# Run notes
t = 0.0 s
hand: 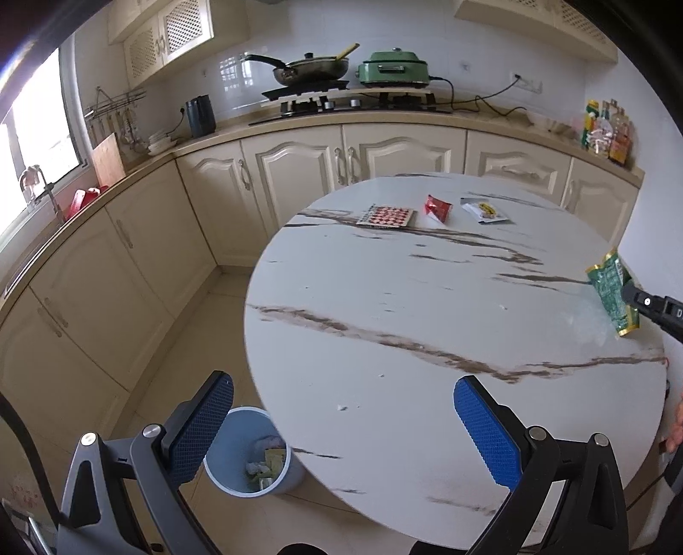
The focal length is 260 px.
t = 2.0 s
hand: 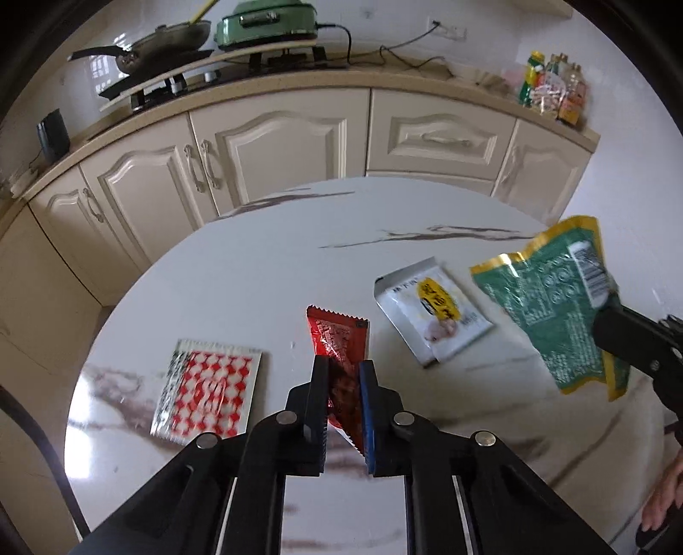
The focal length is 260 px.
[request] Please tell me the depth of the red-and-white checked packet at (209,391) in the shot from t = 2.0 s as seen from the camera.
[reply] Maybe 131 mm.
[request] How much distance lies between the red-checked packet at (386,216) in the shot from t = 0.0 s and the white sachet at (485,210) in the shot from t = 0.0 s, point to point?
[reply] Somewhere around 158 mm.
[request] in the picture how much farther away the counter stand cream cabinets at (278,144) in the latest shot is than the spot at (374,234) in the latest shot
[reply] Around 323 mm, I think.
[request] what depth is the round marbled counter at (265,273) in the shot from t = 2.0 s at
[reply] The round marbled counter at (265,273) in the shot from t = 2.0 s sits about 182 mm away.
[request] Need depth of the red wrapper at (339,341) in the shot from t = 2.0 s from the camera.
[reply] Close to 137 mm.
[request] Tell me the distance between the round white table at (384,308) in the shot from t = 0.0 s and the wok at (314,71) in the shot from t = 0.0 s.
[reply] Just about 1030 mm.
